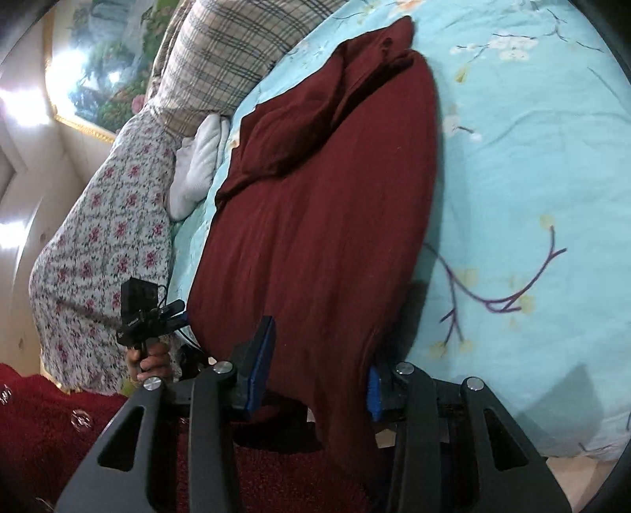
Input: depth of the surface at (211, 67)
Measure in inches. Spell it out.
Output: Twenty inches
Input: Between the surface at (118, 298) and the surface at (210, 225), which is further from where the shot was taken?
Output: The surface at (118, 298)
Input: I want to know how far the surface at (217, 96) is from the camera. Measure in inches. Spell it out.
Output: Twenty-four inches
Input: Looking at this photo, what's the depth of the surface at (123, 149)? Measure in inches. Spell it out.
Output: Twenty-four inches
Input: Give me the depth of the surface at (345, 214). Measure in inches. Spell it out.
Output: Six inches
